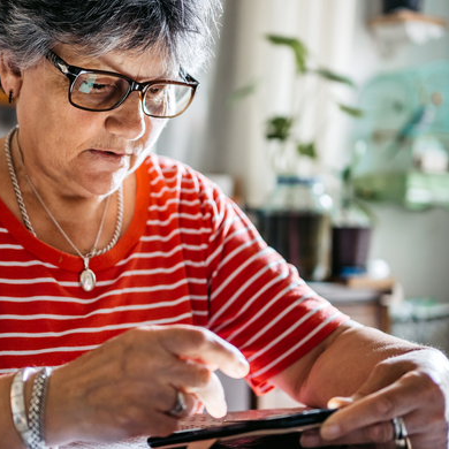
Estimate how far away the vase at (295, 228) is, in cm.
232.6
